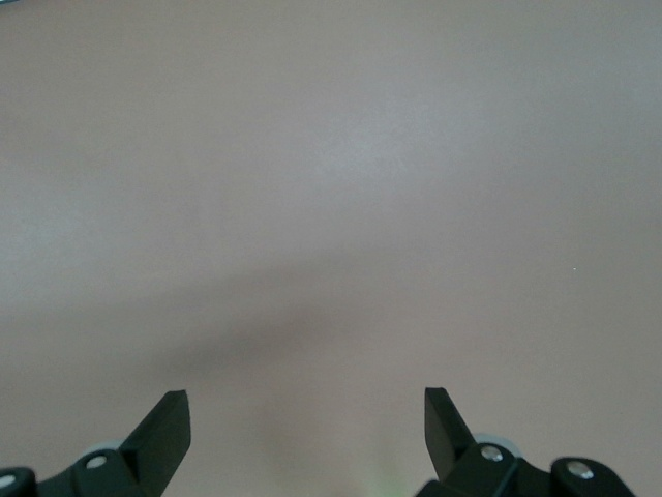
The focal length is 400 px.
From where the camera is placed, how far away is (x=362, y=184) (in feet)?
2.075

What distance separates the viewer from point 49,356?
0.664 m

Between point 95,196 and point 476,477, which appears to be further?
point 95,196

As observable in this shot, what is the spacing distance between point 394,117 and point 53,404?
2.430 ft

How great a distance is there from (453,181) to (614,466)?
22.66 inches

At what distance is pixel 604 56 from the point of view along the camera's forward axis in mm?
606

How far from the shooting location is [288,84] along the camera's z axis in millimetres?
610

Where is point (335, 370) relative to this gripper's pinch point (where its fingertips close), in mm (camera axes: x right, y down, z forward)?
(14, 141, 506)

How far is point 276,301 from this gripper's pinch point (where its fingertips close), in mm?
499

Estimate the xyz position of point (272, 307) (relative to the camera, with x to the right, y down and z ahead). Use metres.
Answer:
(-0.100, 0.093, 0.656)

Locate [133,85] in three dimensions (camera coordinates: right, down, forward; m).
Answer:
(-0.306, -0.253, 0.609)

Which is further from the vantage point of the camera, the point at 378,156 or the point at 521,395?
the point at 521,395

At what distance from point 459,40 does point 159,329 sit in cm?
65.8

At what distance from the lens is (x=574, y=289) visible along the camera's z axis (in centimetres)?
65.2

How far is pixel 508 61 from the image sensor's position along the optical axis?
23.85 inches

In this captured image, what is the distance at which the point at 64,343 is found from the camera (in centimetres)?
66.1

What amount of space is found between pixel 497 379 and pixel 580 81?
19.43 inches

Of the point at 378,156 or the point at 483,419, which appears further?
the point at 483,419

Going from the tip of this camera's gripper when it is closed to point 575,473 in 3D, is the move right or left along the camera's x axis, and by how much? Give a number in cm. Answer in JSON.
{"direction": "right", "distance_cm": 6.9}

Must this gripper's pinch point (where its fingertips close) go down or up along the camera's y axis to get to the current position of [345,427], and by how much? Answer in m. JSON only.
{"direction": "down", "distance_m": 0.243}

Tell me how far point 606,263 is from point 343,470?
56.2 centimetres

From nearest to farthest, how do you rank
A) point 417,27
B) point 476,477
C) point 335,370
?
point 476,477
point 417,27
point 335,370

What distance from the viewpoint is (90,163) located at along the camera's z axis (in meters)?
0.625

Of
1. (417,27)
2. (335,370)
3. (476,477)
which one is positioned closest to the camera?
(476,477)

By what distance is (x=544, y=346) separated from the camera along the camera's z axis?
665mm

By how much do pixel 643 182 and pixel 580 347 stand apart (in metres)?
0.284

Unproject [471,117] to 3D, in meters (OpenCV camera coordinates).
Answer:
(0.213, -0.205, 0.617)
